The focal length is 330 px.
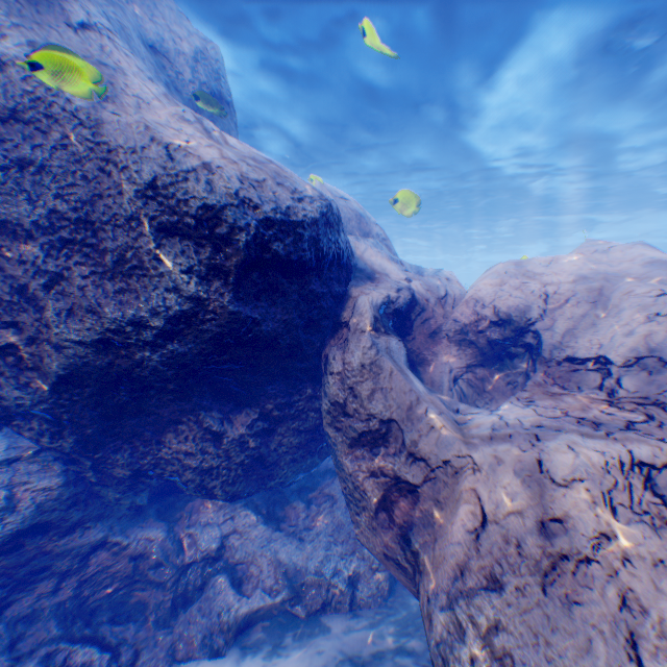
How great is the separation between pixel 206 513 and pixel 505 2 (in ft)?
42.4

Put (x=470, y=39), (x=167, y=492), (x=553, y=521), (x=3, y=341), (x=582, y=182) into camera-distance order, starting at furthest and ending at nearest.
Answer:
(x=582, y=182)
(x=470, y=39)
(x=167, y=492)
(x=3, y=341)
(x=553, y=521)

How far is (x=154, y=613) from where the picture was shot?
216 inches

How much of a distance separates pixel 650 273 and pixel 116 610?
9.77m

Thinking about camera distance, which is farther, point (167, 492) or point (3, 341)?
point (167, 492)

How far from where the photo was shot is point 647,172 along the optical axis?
16.3 metres

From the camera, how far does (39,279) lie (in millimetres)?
3699

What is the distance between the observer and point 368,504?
4676 millimetres

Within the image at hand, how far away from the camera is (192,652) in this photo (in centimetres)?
486

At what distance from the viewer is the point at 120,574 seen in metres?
5.48

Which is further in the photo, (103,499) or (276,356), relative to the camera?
(103,499)

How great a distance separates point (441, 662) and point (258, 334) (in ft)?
12.8

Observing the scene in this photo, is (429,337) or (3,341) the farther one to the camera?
(429,337)

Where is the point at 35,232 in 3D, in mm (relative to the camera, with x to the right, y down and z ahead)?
(-3252, -1099, 3645)

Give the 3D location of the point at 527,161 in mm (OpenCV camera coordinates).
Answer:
(9184, -8150, 15758)

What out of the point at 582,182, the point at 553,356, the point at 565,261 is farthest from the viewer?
the point at 582,182

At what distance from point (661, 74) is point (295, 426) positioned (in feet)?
47.5

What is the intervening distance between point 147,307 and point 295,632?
17.2ft

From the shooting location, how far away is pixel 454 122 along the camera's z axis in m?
12.9

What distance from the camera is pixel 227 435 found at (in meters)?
5.20

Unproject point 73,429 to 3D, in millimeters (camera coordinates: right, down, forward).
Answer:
(-3405, 1262, 4367)

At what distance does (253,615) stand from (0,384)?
4979 millimetres

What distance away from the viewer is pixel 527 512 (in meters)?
3.41
